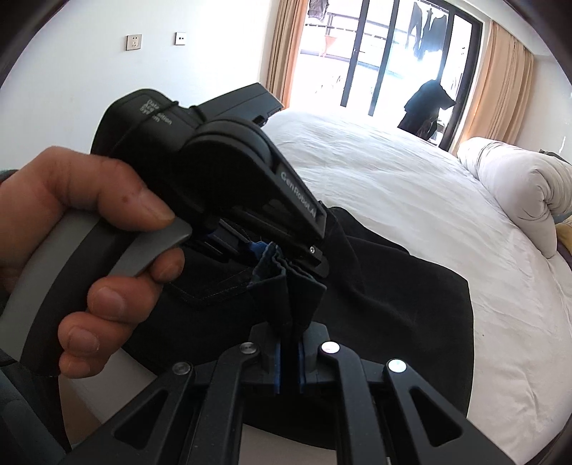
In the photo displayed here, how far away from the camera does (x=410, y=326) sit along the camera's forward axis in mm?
183

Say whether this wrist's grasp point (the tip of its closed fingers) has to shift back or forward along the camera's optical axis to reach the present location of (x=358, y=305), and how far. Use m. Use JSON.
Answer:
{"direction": "forward", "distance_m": 0.065}

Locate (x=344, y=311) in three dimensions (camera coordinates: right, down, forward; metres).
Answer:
(0.053, 0.060, 0.192)

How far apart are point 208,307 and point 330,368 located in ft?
0.483

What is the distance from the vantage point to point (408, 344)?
0.171 meters

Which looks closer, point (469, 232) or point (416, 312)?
point (416, 312)

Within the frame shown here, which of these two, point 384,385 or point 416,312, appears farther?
point 416,312

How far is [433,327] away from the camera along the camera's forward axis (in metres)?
0.185

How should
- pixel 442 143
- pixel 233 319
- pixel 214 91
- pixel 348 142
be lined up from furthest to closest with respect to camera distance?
pixel 442 143 > pixel 214 91 > pixel 348 142 > pixel 233 319

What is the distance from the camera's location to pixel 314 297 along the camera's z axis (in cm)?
8.9

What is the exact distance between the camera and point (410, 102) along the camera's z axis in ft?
4.419

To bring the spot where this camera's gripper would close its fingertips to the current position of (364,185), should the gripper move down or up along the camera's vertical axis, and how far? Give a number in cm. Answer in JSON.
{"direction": "up", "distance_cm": 15.2}

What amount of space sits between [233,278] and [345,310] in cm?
11.1

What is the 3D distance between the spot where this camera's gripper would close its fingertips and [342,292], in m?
0.090

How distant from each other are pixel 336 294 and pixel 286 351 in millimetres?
119

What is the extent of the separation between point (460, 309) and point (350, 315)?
155mm

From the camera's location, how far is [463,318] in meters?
0.188

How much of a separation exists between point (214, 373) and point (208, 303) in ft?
0.447

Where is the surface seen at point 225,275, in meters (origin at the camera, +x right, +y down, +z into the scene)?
(-0.060, 0.029, 0.210)

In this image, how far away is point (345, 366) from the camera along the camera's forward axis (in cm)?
6.7

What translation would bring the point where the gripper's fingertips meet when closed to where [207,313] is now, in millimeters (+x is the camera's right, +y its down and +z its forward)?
(-73, 24, 55)

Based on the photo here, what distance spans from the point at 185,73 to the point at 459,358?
4.860 ft

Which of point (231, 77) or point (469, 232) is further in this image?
point (231, 77)

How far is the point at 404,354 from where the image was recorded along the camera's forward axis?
0.545ft

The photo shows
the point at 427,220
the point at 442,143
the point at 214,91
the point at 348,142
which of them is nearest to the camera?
the point at 427,220

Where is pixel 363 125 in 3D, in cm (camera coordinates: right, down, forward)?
(35.8, -55.8, 85.4)

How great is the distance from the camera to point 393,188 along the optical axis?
1.358 feet
